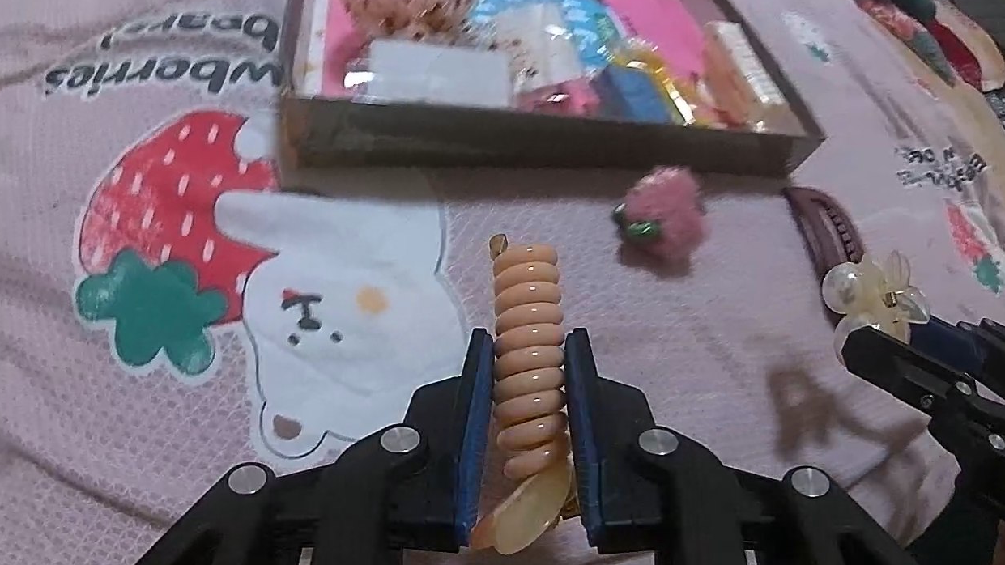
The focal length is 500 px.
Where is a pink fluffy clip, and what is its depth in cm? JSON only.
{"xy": [659, 217], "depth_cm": 19.7}
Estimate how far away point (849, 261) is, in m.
0.237
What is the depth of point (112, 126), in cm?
16.2
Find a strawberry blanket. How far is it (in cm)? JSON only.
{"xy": [115, 316], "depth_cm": 12.4}
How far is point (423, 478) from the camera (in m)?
0.072
